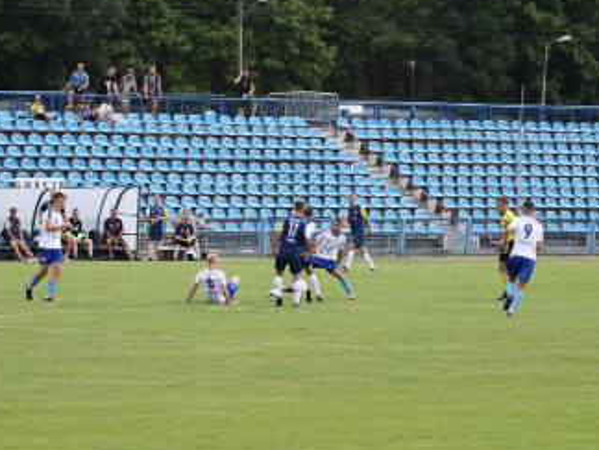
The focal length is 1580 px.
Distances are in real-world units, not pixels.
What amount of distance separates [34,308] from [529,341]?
8.48 meters

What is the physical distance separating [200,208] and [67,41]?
2012 cm

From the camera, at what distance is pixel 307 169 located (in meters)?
53.2

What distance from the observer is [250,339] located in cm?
2042

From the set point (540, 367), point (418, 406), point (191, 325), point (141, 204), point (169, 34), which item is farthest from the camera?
point (169, 34)

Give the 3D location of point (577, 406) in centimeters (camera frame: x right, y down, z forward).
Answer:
(255, 166, 1457)

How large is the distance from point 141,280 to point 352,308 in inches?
315

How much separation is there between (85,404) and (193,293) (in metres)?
13.0

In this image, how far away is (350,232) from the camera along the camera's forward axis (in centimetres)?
4118

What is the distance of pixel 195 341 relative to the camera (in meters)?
20.0

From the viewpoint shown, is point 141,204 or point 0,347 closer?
point 0,347

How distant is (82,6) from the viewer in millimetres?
65450

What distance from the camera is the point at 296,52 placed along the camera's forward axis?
71.2 meters

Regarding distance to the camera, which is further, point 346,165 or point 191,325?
point 346,165

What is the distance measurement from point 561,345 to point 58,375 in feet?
23.0

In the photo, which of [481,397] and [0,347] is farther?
[0,347]

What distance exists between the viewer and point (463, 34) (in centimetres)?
7649

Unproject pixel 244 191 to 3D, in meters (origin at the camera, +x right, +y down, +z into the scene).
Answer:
(-1.73, -1.05, 50.12)

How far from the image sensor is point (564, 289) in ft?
105

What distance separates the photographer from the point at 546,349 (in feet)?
64.7

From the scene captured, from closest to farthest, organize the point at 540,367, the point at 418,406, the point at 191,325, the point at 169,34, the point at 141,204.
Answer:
1. the point at 418,406
2. the point at 540,367
3. the point at 191,325
4. the point at 141,204
5. the point at 169,34

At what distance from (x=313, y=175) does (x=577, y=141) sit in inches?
504

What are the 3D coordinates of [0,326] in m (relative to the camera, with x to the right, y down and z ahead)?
(-4.13, 1.41, 21.84)
